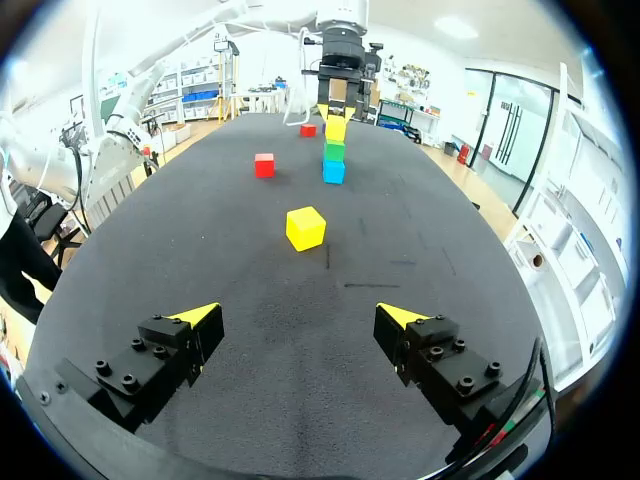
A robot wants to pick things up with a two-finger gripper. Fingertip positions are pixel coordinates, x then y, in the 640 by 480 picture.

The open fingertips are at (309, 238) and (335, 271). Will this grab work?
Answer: No

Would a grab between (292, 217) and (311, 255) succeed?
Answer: Yes

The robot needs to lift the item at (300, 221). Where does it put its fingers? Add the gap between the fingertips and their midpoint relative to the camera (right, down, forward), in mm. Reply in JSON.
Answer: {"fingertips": [[277, 238], [330, 229]], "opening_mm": 60, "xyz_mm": [-2, 1, 224]}

